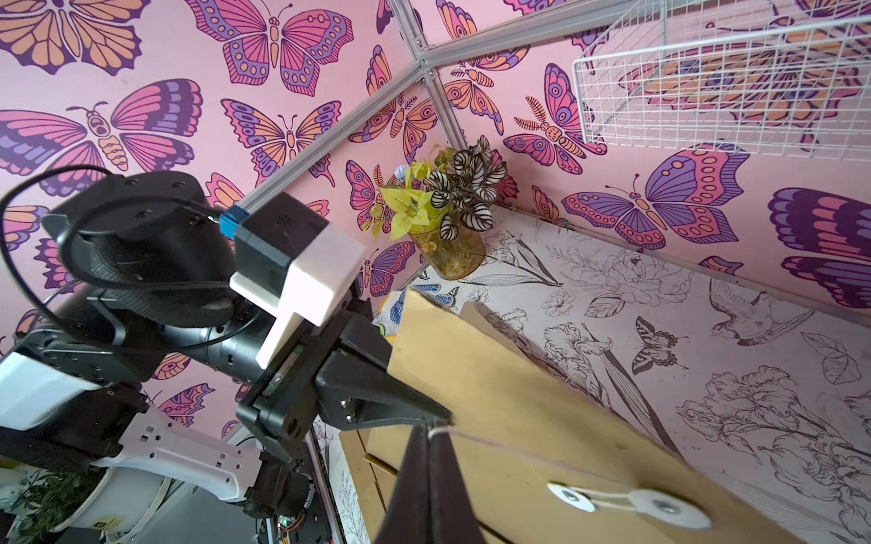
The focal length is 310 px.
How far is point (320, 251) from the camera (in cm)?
12.7
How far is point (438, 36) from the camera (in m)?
0.660
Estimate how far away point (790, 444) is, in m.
0.347
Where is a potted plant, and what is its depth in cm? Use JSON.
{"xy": [440, 208], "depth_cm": 58.5}
